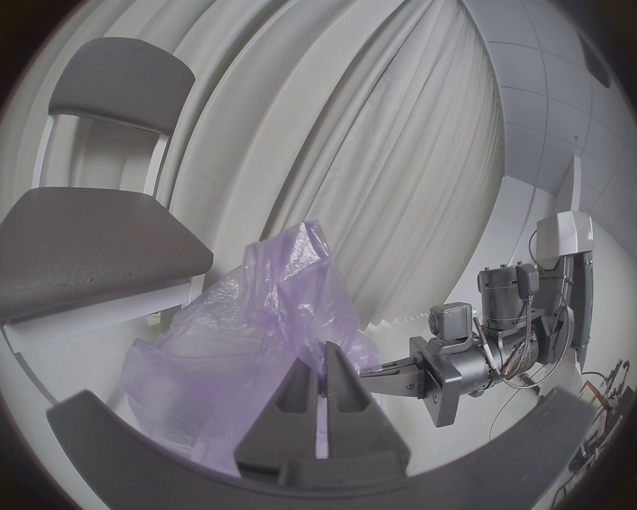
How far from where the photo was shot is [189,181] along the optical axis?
30.8cm

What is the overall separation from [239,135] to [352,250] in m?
0.550

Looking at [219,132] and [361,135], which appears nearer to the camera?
[219,132]

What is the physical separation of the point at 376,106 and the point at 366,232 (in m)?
0.451

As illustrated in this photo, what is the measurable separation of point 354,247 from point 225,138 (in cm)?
56.7

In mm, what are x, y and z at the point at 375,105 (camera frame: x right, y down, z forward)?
(174, -451, 399)

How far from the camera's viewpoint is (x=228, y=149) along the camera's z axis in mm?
344

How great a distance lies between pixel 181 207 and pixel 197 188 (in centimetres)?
5.7

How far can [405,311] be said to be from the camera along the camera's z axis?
4.593 ft

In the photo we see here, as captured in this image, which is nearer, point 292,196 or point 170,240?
point 170,240

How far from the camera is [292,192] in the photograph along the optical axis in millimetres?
458

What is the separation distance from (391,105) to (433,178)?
0.506 meters

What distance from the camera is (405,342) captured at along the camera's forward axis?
1212 millimetres

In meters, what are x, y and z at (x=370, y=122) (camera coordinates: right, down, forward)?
(0.155, -0.391, 0.413)

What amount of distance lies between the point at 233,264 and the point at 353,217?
40.6 centimetres

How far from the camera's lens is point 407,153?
0.590 metres

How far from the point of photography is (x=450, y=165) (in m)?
0.740

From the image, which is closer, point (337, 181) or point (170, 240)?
point (170, 240)

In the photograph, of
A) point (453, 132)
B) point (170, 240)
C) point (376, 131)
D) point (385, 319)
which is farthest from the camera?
point (385, 319)

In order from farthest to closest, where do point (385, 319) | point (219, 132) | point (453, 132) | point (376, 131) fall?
point (385, 319)
point (453, 132)
point (376, 131)
point (219, 132)

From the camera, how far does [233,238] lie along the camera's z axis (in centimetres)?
46.0

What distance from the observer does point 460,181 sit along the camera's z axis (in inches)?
35.66

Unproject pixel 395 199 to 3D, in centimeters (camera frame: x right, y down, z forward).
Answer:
(35.3, -25.5, 71.5)
